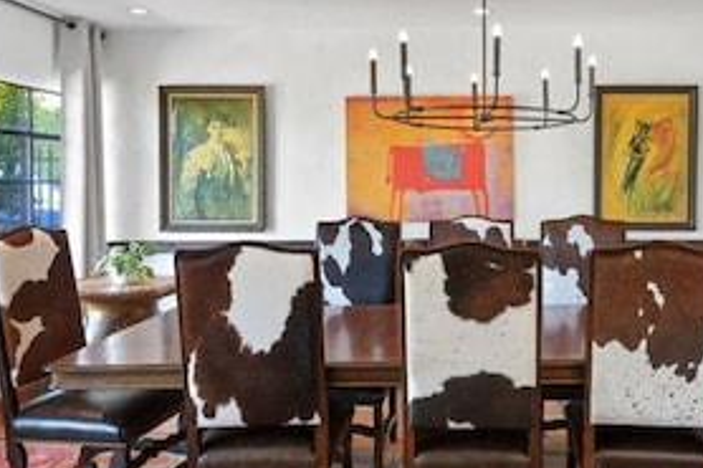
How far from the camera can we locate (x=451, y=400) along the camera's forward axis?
235 centimetres

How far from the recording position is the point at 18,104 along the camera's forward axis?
16.0 feet

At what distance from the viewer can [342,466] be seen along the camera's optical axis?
9.47ft

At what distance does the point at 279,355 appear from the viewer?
2440mm

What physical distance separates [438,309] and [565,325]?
2.68 ft

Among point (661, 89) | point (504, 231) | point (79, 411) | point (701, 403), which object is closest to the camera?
point (701, 403)

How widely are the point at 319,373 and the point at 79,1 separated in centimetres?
311

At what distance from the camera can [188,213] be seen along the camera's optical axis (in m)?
5.34

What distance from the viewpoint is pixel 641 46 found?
4.67 meters

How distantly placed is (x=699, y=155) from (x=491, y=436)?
3.12 metres

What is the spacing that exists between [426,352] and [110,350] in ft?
3.87

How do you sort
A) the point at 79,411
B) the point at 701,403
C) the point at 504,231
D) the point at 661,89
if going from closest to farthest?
the point at 701,403
the point at 79,411
the point at 504,231
the point at 661,89

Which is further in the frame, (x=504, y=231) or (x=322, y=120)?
(x=322, y=120)

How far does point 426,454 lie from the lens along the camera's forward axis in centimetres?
240

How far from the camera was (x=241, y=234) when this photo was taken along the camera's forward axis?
17.4 feet

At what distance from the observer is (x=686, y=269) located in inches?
83.8

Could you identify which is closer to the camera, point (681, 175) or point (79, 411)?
point (79, 411)

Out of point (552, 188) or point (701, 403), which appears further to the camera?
point (552, 188)

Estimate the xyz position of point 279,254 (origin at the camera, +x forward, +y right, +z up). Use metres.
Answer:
(2.40, -0.20, -0.06)

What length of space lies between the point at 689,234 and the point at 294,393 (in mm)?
3329

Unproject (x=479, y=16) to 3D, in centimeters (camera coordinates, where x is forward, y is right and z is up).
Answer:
(447, 81, 136)

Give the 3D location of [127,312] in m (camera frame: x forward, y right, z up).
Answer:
(4.47, -1.19, -0.42)

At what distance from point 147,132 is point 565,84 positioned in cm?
287
